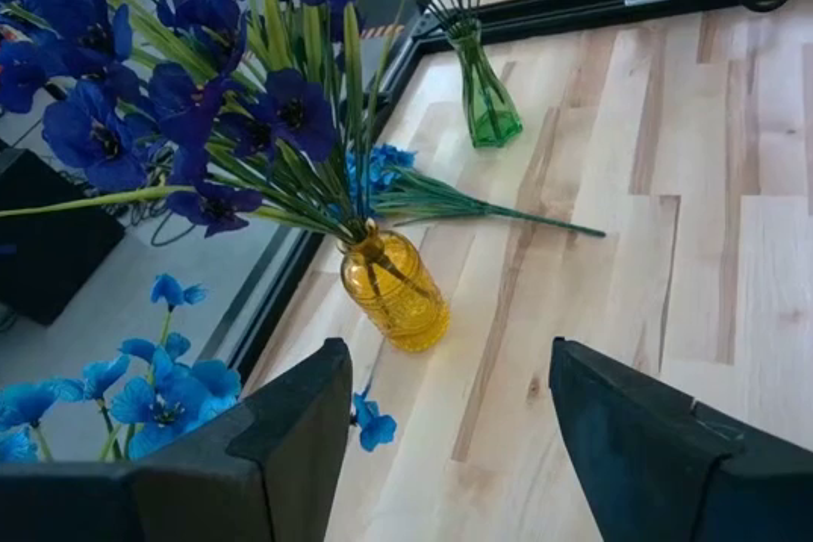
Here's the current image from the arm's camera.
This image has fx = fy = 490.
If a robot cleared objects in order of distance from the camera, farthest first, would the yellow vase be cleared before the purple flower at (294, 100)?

yes

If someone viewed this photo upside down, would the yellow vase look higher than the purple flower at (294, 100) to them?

yes

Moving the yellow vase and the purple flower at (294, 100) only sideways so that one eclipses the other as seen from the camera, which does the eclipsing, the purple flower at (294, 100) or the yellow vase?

the purple flower

